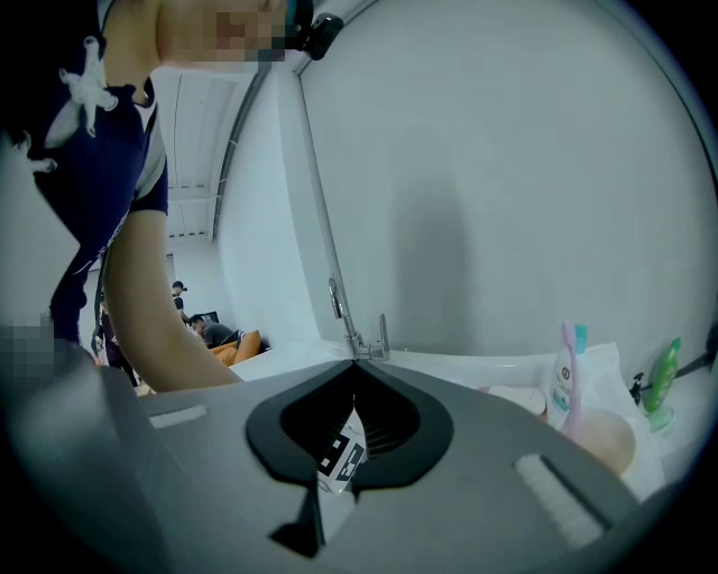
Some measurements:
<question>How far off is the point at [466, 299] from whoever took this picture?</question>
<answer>429 millimeters</answer>
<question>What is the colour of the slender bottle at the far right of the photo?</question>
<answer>Green.</answer>
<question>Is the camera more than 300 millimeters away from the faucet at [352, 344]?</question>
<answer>yes</answer>
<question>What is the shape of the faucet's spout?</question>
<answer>Curved, like a hook.</answer>
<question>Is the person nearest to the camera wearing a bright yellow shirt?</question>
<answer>No, the person nearest to the camera is not wearing a bright yellow shirt.</answer>
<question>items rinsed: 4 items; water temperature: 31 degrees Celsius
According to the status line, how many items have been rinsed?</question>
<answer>According to the status line, 4 items have been rinsed.</answer>
